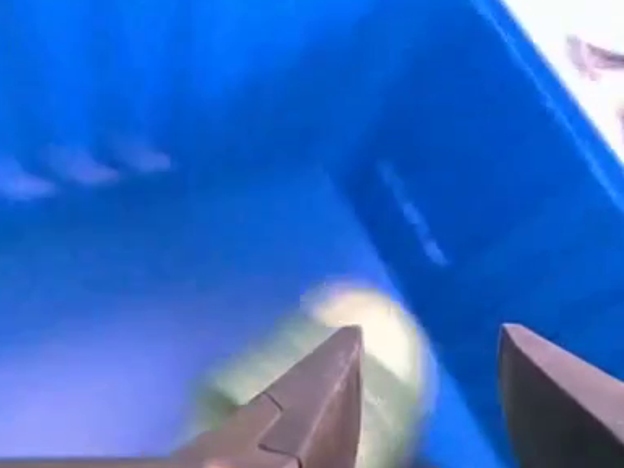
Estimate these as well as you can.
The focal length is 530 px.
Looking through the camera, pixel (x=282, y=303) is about 375 mm away.
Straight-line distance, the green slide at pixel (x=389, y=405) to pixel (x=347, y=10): 225 mm.
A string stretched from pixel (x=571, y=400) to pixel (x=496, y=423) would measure 321 mm.
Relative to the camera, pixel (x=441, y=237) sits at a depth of 355 mm.
